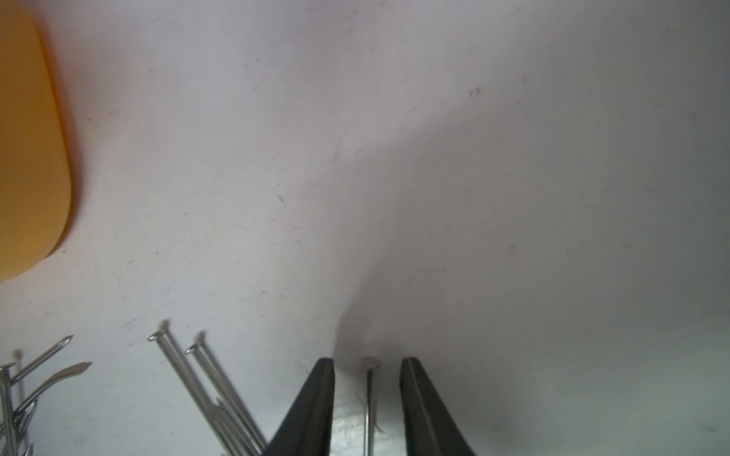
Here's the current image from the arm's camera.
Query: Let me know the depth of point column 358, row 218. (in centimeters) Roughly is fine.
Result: 10
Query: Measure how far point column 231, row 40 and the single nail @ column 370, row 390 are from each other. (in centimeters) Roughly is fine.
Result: 15
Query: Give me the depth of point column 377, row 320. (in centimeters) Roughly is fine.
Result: 10
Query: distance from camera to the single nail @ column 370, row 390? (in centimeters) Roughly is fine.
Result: 10
